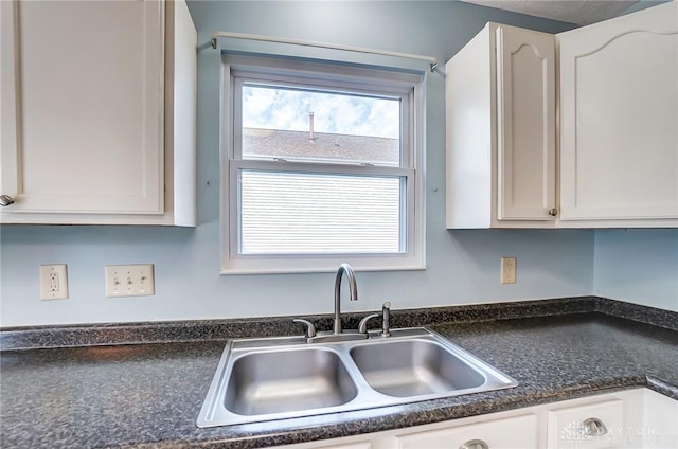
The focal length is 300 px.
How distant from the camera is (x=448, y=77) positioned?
55.8 inches

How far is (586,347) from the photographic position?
108 cm

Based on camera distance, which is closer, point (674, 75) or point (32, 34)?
point (32, 34)

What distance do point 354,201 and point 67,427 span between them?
114 cm

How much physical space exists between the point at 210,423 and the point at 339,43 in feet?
4.69

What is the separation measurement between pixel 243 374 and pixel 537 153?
140 centimetres

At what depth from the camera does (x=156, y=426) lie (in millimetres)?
657

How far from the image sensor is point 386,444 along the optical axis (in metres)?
0.72

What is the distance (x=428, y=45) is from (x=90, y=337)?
1860 mm

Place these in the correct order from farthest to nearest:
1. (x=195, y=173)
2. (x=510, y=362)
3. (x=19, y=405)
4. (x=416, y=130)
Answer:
(x=416, y=130)
(x=195, y=173)
(x=510, y=362)
(x=19, y=405)

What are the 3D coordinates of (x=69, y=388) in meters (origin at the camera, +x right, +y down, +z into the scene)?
(-0.73, 0.44, 0.82)

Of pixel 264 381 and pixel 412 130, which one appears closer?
pixel 264 381

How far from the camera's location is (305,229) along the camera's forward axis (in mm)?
1359

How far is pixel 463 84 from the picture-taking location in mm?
1314

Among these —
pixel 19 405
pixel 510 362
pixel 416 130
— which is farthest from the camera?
pixel 416 130

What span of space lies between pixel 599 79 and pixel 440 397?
1333 mm

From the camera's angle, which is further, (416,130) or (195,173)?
(416,130)

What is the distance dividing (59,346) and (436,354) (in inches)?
54.5

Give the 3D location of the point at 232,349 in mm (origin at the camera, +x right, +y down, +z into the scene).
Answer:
(-387, 457, 1100)

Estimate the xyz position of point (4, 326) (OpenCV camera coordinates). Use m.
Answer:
(-1.18, 0.36, 1.07)

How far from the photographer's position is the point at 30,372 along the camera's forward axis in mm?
905

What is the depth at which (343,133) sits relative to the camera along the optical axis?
1410 millimetres

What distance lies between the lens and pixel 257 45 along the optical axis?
126 cm
